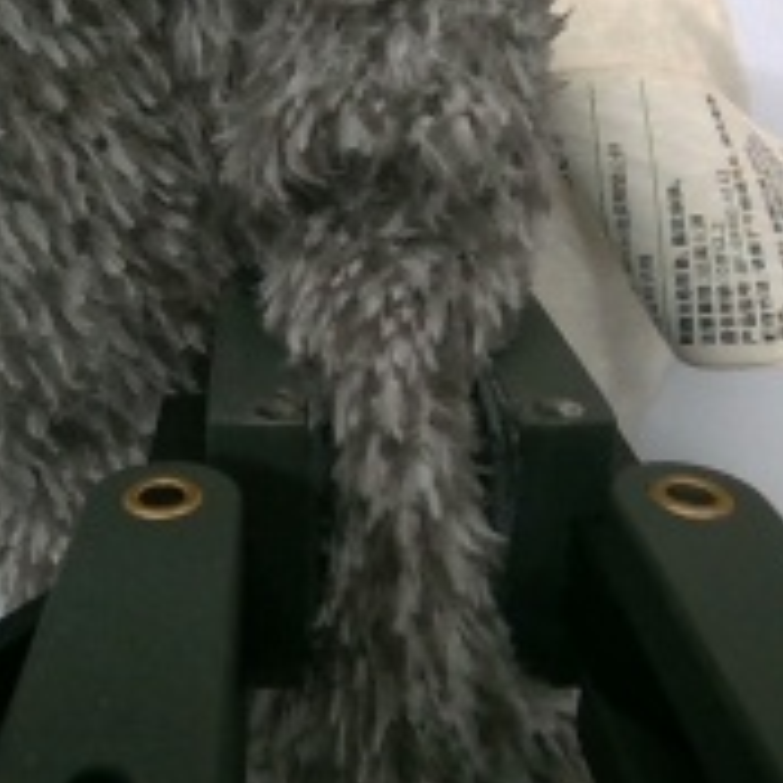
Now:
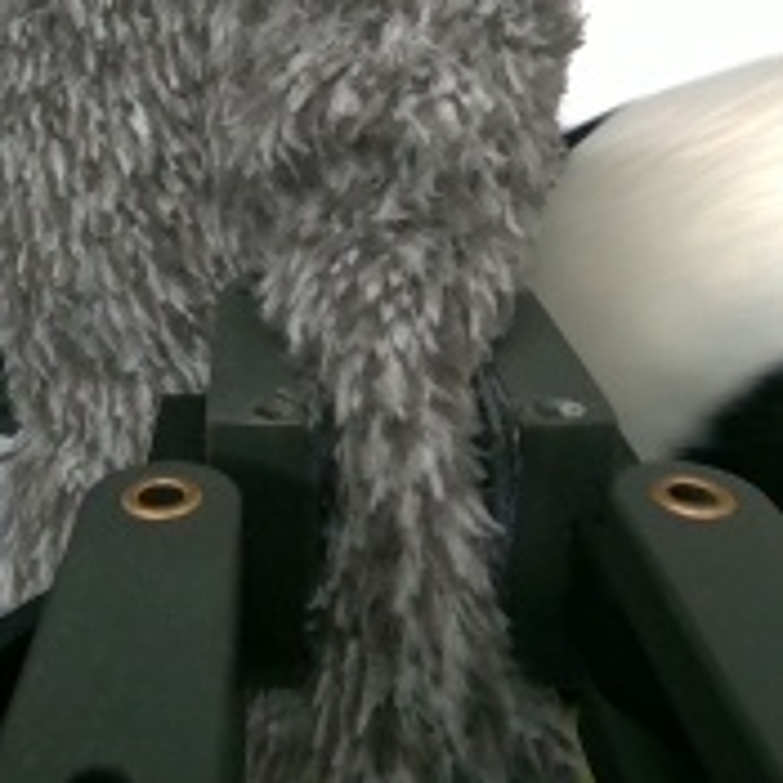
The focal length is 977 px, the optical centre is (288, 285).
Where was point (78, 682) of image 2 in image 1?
on the gripper
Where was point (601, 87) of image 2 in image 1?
out of view
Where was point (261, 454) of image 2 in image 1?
on the gripper
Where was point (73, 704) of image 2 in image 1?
on the gripper
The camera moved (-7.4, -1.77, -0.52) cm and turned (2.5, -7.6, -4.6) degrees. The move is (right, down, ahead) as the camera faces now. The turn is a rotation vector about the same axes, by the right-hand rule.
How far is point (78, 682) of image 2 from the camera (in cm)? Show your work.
In image 1: it moves with the camera, so can't triangulate
Depth ≈ 5.4 cm
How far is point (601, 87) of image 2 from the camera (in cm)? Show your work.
In image 1: out of view, so can't triangulate
Depth ≈ 33.4 cm
